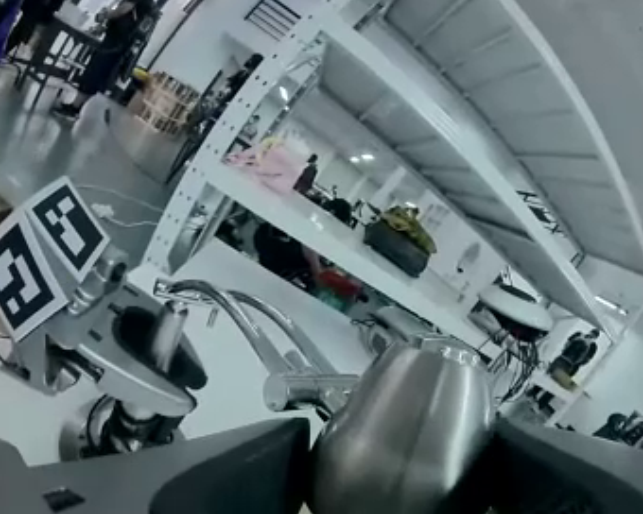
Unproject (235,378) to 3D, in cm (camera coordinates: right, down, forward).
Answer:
(-16.4, 21.7, 50.6)

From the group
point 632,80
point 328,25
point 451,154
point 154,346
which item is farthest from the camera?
point 632,80

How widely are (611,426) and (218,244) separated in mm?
3189

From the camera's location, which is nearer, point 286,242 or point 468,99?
point 468,99

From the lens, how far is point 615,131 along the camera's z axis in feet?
4.221

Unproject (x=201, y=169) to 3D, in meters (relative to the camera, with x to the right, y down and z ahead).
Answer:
(-0.268, -0.191, 0.631)

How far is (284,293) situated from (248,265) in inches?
7.69

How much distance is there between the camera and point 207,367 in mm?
496

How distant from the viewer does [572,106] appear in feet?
2.063

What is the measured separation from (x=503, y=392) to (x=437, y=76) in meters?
1.408

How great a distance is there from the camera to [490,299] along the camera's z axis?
38.16 inches

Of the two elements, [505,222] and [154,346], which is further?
[505,222]

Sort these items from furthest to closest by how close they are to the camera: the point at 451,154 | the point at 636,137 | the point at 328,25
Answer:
the point at 636,137, the point at 451,154, the point at 328,25

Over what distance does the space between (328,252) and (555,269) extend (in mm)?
848

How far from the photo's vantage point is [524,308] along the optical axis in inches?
35.27

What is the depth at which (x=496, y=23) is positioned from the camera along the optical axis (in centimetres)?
61.9

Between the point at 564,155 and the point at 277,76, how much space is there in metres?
1.105

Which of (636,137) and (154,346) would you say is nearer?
(154,346)

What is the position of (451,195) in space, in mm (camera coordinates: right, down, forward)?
(588, -298, 1217)

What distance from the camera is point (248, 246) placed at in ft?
7.242

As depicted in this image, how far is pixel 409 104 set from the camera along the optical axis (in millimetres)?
617

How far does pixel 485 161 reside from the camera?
65.7cm

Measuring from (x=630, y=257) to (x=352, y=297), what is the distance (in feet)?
5.360
